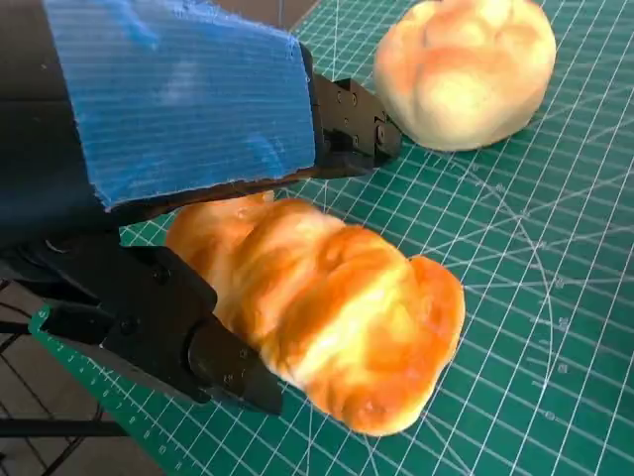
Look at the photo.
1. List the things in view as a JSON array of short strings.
["long twisted bread roll", "round bread bun", "green cutting mat with white grid lines", "black gripper fingers", "blue tape"]
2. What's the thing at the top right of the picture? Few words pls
a round bread bun
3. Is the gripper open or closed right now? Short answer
open
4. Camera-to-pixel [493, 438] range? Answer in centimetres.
around 12 centimetres
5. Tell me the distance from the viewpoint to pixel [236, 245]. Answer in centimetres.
around 14 centimetres
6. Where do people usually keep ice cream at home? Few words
in the freezer
